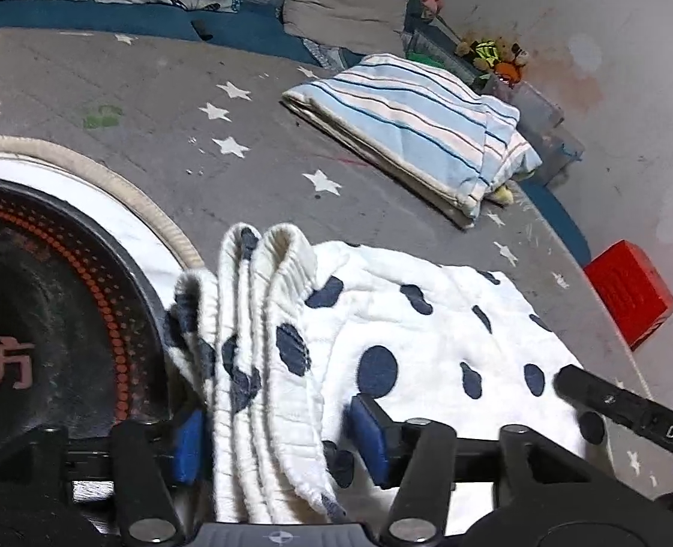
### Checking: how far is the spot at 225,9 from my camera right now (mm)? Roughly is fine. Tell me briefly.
About 1500 mm from the camera.

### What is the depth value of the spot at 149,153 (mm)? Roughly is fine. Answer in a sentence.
I'd estimate 259 mm.

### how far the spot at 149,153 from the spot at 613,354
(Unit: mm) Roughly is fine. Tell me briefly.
About 470 mm apart.

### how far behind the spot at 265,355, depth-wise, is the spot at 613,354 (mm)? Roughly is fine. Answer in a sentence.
I'd say 277 mm.

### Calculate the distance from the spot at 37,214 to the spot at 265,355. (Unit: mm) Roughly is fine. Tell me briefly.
Roughly 159 mm in a straight line.

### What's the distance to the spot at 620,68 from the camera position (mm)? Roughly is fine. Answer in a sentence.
It's roughly 1440 mm from the lens.

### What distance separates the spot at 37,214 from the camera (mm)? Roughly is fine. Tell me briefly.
193 mm, roughly.

